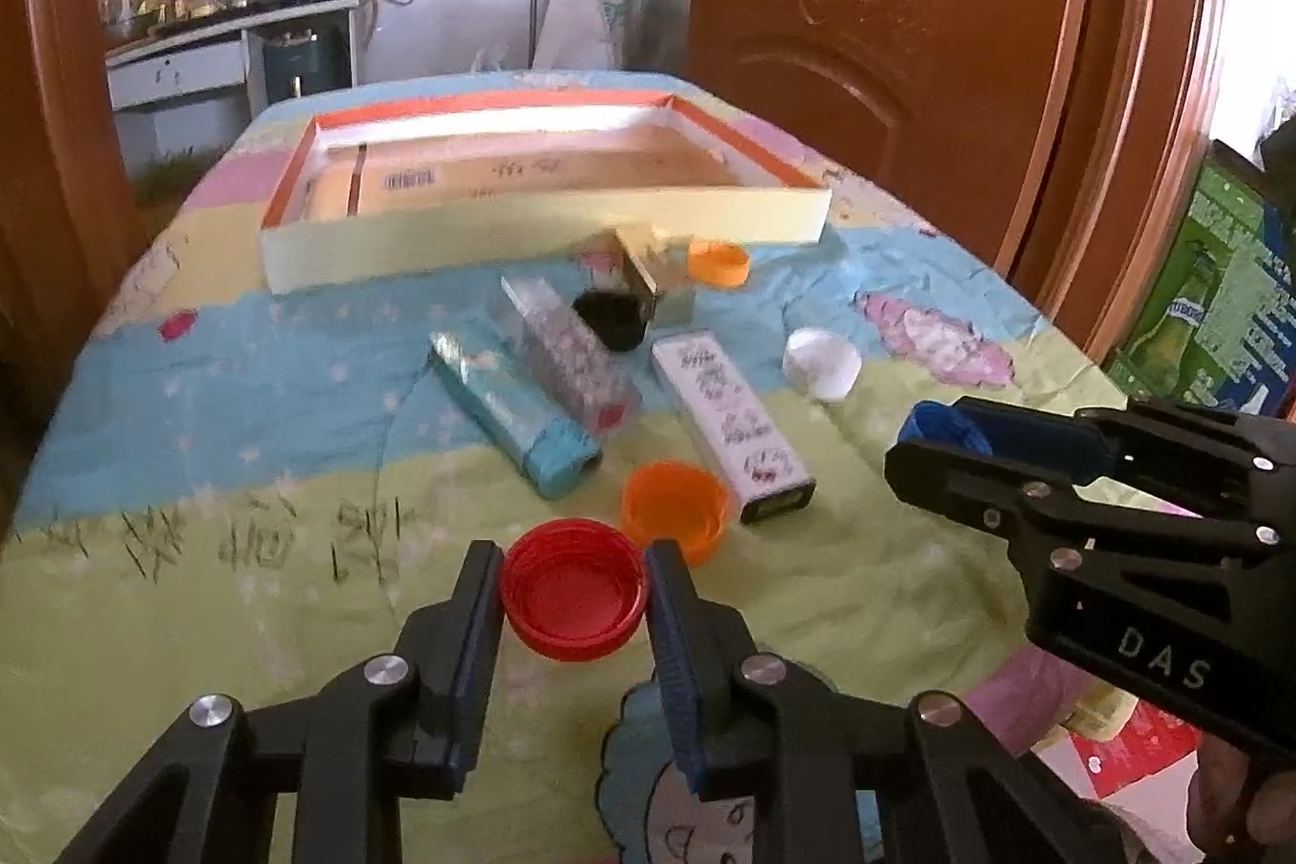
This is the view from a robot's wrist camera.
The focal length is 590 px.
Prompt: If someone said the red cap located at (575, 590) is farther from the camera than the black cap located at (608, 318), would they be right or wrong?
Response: wrong

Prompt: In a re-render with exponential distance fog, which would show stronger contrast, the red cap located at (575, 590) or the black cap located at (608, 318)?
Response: the red cap

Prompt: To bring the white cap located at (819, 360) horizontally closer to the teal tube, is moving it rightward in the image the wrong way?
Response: yes

